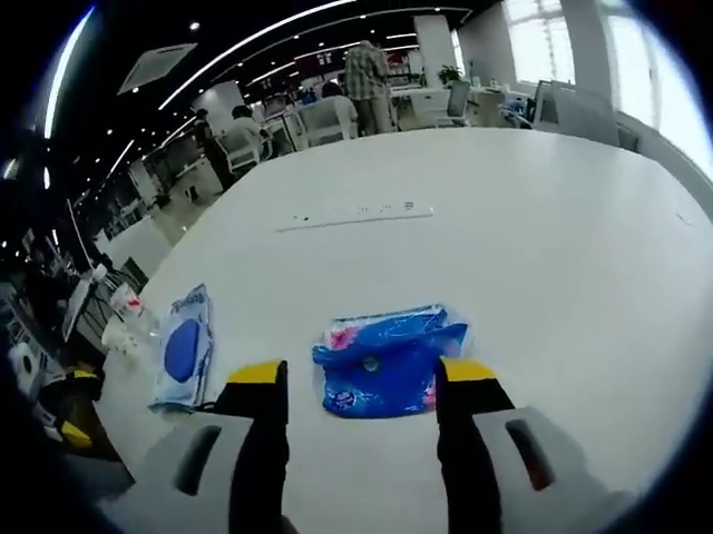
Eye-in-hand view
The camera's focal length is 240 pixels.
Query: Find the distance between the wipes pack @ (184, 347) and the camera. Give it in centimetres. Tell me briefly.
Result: It's about 27.0 centimetres away.
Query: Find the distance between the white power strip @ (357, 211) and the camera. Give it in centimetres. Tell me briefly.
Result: It's about 45.9 centimetres away.
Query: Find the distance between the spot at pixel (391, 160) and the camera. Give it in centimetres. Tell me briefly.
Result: It's about 62.8 centimetres away.
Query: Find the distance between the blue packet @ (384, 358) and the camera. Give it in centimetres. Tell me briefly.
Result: It's about 20.6 centimetres away.
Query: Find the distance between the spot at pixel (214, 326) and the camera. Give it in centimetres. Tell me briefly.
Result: It's about 32.2 centimetres away.
